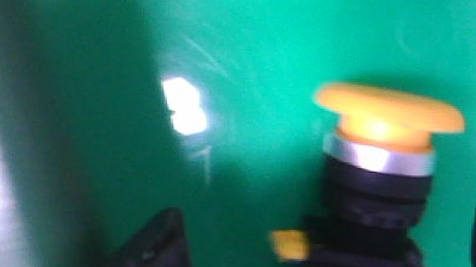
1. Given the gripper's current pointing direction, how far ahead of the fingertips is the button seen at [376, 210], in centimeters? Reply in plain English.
The forward offset of the button seen at [376, 210] from the gripper's fingertips along the gripper's axis is 2.6 centimeters.
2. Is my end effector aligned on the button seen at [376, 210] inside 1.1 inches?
Yes.
